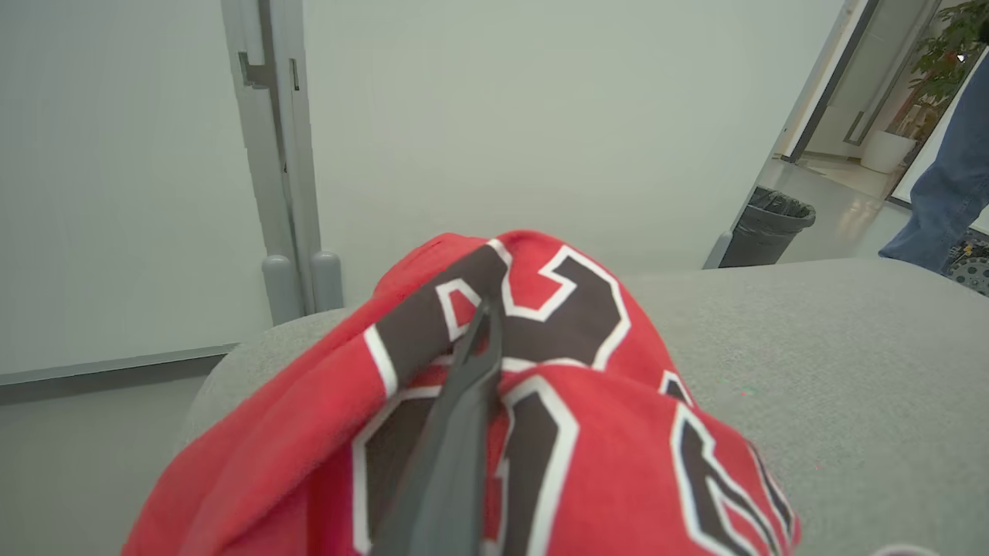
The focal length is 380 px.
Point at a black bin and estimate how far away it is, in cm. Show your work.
Location: (773, 225)
Endpoints: (737, 222), (787, 247)
Span in the image = √((787 - 737)² + (247 - 222)²) = 56 px
Real span ≈ 13.9 cm
Distance = focal length · real span / span in the image = 380 · 13.9 / 56 = 94.3 cm
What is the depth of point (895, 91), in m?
2.655
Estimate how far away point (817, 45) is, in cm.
70.8
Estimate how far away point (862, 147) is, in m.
2.887
